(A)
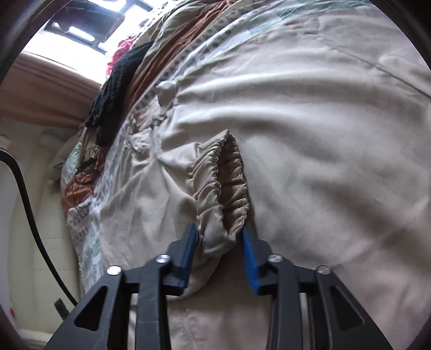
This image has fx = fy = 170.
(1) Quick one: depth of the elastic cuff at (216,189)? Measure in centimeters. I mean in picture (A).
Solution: 11.8 cm.
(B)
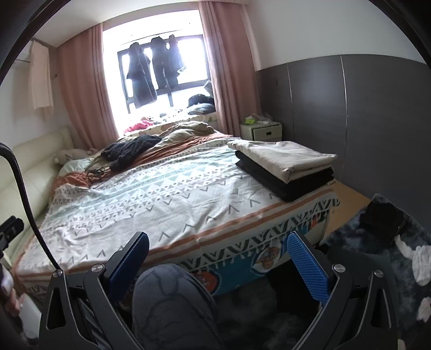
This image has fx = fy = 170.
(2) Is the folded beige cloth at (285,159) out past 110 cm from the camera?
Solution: No.
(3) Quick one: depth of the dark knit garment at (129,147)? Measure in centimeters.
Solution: 130.0 cm.
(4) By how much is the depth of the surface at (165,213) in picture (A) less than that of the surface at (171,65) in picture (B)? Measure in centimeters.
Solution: 166.9 cm.
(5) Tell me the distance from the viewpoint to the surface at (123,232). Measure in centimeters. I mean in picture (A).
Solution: 29.8 cm.
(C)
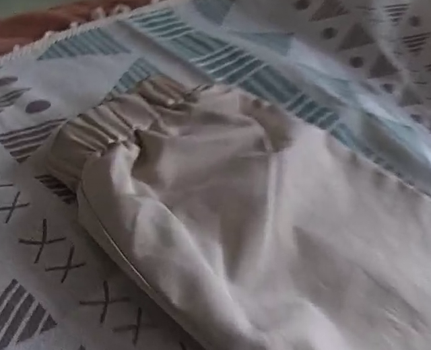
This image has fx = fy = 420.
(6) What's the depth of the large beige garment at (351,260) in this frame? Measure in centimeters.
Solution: 22.3 cm.
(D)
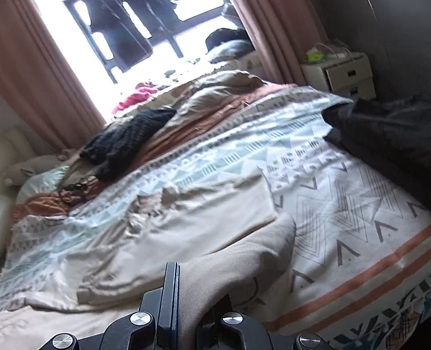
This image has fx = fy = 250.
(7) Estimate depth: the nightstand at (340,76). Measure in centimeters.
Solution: 139.9 cm.
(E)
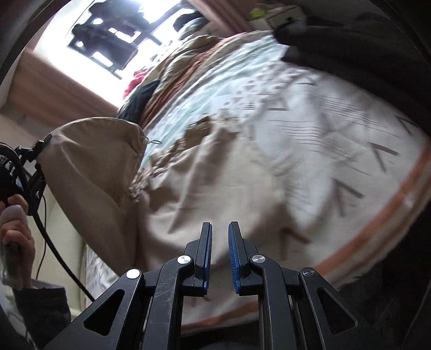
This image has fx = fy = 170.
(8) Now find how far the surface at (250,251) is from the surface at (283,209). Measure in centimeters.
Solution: 11.1 cm.
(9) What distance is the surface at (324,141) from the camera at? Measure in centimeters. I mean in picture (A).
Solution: 10.3 cm.
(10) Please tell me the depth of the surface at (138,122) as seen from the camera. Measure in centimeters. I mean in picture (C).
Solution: 23.3 cm.
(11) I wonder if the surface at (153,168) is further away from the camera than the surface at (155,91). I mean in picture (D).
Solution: No.
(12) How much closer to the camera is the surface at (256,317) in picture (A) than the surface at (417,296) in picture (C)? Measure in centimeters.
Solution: 12.3 cm.
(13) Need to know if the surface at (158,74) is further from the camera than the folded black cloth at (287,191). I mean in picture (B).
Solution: Yes.
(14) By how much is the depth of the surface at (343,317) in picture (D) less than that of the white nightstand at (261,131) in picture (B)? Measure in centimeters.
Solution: 151.6 cm.
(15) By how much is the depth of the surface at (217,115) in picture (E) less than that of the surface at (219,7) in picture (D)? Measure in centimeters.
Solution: 198.2 cm.
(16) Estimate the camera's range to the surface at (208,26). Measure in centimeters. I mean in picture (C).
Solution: 39.4 cm.
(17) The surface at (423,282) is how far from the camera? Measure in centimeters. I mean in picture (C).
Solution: 22.7 cm.
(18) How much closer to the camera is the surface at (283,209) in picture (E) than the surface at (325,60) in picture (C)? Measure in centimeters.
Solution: 23.9 cm.
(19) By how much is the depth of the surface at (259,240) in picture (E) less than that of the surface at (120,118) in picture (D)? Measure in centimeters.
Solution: 167.0 cm.
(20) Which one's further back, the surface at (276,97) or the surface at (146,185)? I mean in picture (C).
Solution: The surface at (276,97).
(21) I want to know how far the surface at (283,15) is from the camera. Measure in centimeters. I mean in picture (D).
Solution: 152.3 cm.
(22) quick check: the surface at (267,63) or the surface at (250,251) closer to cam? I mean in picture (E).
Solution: The surface at (250,251).
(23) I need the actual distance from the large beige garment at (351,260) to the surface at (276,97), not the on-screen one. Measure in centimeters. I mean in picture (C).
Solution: 15.9 cm.
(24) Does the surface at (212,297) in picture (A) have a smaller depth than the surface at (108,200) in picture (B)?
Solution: Yes.
